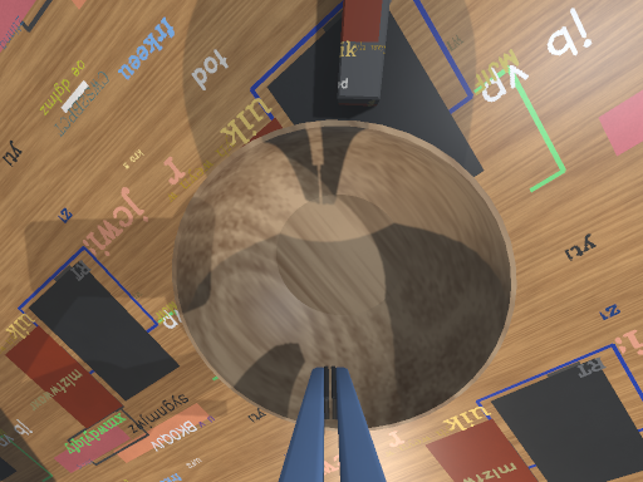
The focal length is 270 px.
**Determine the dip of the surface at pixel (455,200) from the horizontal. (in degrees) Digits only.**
70

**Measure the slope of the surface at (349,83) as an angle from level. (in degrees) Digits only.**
0

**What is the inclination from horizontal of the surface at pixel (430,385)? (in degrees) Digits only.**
84

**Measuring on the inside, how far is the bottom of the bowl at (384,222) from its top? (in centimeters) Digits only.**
4.3

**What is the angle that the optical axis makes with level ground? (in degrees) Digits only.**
72

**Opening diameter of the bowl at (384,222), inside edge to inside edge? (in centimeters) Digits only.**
11.1

